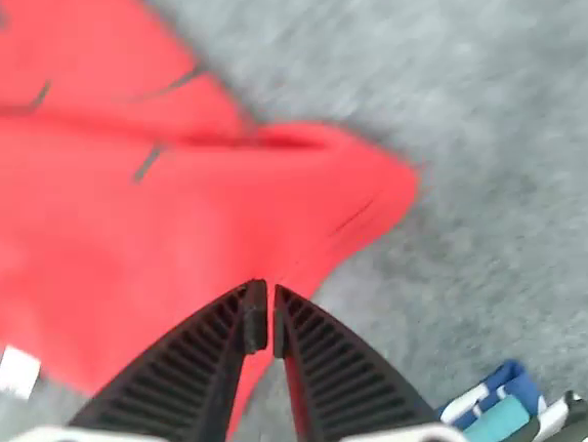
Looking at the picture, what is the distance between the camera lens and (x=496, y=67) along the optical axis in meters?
0.184

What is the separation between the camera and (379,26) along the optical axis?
0.570 feet

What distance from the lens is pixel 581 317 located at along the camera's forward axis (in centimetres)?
22.5

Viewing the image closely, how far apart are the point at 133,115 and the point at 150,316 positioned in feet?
0.266

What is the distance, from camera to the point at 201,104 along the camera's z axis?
0.173 meters

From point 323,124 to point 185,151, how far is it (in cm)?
5.4

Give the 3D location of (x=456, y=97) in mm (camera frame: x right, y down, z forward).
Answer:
(65, -50, 185)

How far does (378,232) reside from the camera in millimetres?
197

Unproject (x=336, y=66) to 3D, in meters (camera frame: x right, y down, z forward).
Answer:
(0.016, -0.059, 0.176)

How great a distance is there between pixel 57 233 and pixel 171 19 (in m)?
0.089

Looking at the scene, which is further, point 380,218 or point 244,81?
point 380,218

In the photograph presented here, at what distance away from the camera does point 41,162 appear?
16.8 centimetres

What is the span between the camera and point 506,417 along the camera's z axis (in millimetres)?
205

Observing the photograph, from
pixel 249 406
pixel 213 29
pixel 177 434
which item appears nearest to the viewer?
pixel 177 434

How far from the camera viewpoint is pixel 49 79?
0.164 metres

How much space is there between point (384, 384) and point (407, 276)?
0.391 ft

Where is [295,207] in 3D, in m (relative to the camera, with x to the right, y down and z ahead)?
(0.001, -0.005, 0.185)

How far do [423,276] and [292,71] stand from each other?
105 mm

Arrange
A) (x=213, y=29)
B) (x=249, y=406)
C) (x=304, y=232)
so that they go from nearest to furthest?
(x=213, y=29) < (x=304, y=232) < (x=249, y=406)

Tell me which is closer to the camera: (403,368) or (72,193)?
(72,193)

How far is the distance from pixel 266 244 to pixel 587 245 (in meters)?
0.149

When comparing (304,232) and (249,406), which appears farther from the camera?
(249,406)

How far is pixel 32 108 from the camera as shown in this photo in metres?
0.166
